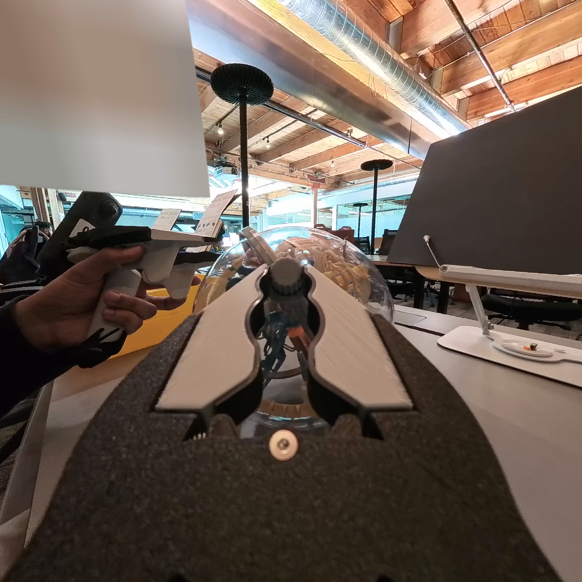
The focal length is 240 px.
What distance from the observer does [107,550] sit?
0.128ft

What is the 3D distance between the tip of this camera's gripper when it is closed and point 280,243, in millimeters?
45

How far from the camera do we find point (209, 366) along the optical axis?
74 mm

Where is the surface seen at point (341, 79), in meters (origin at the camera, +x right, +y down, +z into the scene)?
(0.610, -2.558, 2.950)

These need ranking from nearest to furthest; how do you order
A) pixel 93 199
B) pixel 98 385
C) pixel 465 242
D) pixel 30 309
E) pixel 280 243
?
1. pixel 280 243
2. pixel 30 309
3. pixel 93 199
4. pixel 98 385
5. pixel 465 242

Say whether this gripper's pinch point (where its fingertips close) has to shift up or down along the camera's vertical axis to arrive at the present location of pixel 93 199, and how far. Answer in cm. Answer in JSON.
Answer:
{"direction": "up", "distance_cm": 9.5}

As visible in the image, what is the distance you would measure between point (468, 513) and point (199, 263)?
312 mm

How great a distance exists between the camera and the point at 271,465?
0.049 m

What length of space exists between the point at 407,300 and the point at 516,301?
6.245ft

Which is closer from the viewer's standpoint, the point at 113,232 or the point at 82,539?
the point at 82,539

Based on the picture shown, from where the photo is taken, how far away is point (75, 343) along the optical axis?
0.823 ft

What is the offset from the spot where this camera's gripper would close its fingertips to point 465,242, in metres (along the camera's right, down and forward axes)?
(0.298, -0.068, 0.264)

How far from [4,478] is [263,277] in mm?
1545

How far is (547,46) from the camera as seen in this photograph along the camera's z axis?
283.9cm

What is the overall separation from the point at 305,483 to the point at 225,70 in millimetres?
1990

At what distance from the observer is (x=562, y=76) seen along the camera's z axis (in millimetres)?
3556

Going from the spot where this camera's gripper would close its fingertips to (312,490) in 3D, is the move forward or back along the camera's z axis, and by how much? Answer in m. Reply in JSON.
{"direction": "back", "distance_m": 0.107}

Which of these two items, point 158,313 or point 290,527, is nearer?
point 290,527

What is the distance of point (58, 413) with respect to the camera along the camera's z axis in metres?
0.268

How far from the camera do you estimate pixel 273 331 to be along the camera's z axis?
0.159 meters

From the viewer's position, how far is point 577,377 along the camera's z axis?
1.090ft

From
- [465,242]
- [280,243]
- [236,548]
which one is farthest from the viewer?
[465,242]

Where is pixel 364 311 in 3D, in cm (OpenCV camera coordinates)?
(2.9, 0.8, 9.7)

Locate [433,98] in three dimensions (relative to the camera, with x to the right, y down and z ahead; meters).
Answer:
(1.840, -2.496, 3.164)

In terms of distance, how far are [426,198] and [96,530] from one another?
0.613 metres

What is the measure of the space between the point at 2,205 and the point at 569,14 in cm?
897.2

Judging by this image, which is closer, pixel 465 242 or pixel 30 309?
pixel 30 309
